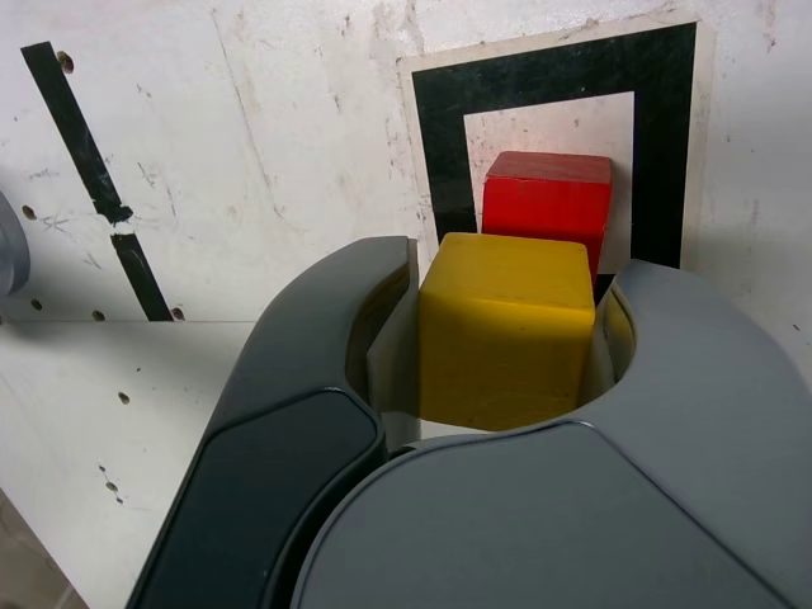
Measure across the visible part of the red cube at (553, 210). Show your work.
Actual size ≈ 3.6 cm
Opposite edges: (483, 197), (605, 221)
Apparent size = √((605 - 483)² + (221 - 197)²) = 124 px
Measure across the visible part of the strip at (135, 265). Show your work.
Actual size ≈ 5.3 cm
Opposite edges: (122, 235), (160, 320)
Apparent size = √((160 - 122)² + (320 - 235)²) = 93 px
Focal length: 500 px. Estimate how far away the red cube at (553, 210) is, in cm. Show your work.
Distance = focal length · actual size / apparent size = 500 · 3.6 / 124 = 14.5 cm
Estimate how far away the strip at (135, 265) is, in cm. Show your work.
Distance = focal length · actual size / apparent size = 500 · 5.3 / 93 = 28.5 cm
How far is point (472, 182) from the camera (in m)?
0.200
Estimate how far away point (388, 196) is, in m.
0.214
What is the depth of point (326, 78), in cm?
19.7
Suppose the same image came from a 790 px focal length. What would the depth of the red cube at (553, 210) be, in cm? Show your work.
Distance = focal length · actual size / apparent size = 790 · 3.6 / 124 = 22.9 cm
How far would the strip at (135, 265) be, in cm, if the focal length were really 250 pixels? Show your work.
Distance = focal length · actual size / apparent size = 250 · 5.3 / 93 = 14.2 cm
